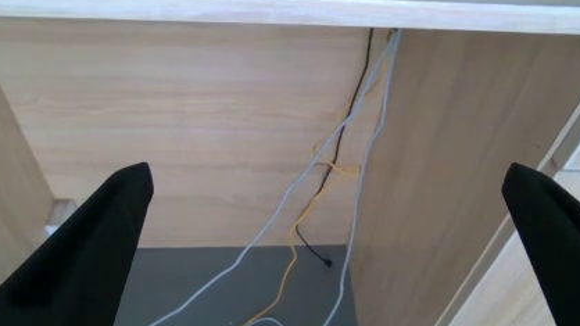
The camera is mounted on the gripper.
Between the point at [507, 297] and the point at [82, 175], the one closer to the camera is the point at [507, 297].
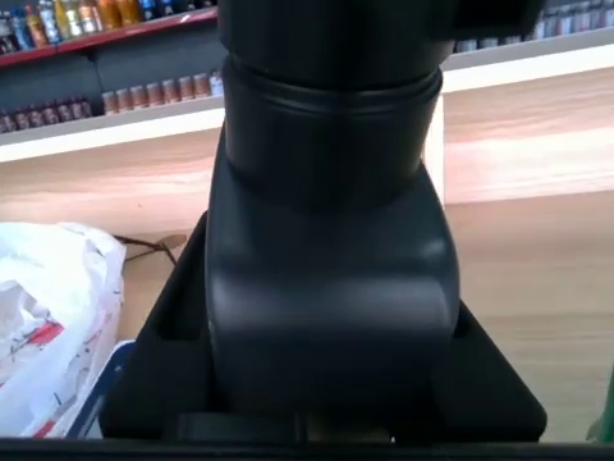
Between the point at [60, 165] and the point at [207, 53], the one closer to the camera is the point at [60, 165].
